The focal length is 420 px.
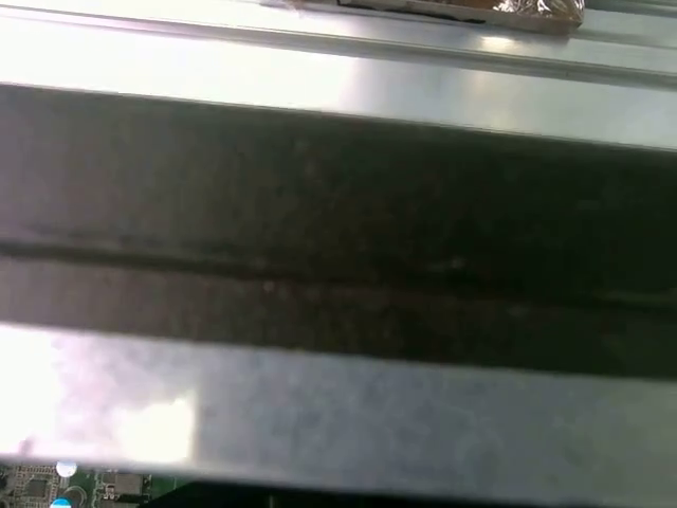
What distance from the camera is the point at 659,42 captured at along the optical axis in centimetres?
21.3

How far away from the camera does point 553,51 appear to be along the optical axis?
0.209 m

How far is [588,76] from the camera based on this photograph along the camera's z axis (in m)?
0.209

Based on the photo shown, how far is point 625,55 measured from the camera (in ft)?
0.692

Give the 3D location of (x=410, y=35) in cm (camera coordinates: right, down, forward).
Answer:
(3.7, -11.1, 20.7)

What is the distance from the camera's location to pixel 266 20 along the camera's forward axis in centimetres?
20.5

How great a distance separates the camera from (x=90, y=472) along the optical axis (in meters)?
0.161

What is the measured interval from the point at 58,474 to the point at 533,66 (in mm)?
278

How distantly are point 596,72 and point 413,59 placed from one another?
3.67 inches

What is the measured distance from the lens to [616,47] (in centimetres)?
21.1

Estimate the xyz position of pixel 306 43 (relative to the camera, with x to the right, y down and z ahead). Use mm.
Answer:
(-15, -106, 206)

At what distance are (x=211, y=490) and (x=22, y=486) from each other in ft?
0.360

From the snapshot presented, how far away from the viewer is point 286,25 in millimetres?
206

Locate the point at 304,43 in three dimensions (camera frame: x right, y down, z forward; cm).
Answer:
(-1.6, -10.6, 20.6)

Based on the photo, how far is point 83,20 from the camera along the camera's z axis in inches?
7.94
